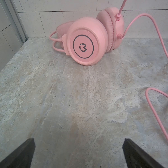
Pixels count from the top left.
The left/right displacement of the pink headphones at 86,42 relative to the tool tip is 22 mm to the right.
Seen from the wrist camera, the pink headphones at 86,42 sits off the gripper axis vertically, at 82 mm up.
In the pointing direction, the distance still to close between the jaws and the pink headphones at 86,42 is 169 mm.
